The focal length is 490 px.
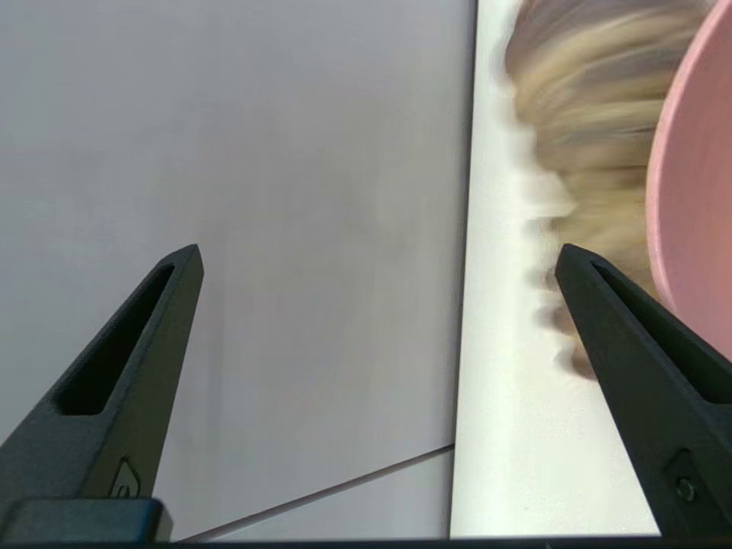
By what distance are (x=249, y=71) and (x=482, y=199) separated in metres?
0.13

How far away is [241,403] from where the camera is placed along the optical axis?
0.17 m

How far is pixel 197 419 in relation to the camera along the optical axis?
160 mm

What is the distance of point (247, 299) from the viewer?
17.0cm

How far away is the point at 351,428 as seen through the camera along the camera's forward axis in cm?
20.7

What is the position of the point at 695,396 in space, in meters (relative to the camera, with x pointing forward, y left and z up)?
(0.079, -0.052, -0.019)

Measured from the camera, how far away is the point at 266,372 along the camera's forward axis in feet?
0.58

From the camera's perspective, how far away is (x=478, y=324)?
0.25 metres

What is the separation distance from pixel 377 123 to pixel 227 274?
9.2 centimetres

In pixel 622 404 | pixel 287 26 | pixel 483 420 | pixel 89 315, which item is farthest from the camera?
pixel 483 420

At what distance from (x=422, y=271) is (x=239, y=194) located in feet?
0.33

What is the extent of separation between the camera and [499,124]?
238mm

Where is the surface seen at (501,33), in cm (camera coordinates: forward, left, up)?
(23.7, -6.4, 11.5)

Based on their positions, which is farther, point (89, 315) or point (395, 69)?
point (395, 69)

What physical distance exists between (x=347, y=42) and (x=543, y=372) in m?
0.16

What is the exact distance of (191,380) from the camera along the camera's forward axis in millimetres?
158

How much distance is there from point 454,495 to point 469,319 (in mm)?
93

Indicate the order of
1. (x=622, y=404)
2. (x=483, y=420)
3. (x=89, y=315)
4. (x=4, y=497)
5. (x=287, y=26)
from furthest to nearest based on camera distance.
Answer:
1. (x=483, y=420)
2. (x=287, y=26)
3. (x=89, y=315)
4. (x=622, y=404)
5. (x=4, y=497)

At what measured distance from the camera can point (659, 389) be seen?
8.6 cm

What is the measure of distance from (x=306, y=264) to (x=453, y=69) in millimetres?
127

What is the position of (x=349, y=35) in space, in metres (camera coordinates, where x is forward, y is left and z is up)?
(0.195, 0.007, 0.095)

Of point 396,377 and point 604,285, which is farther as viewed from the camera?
point 396,377

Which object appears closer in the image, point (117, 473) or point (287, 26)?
point (117, 473)
